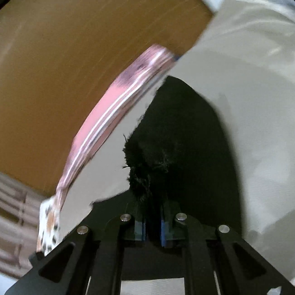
The sheet at <265, 113> has a depth from the camera of 15.8 cm.
The camera is separated from the surface at <246, 237> by 11.2 cm.
The photo places the pillow at <106, 106> at a depth of 50.3 cm.
Along the camera's viewing axis, the surface at <261, 198> is 12.3 cm out.
The distance from the sheet at <265, 113> to the surface at <246, 237> is 18.3 cm.
The photo places the surface at <124, 62> at a depth of 52.9 cm.
The scene depth at the surface at <82, 118> is 67.6 cm.
